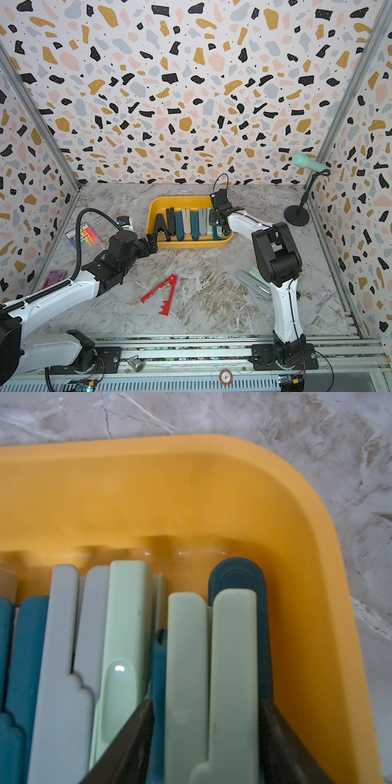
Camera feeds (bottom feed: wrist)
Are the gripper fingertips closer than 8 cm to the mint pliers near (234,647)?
Yes
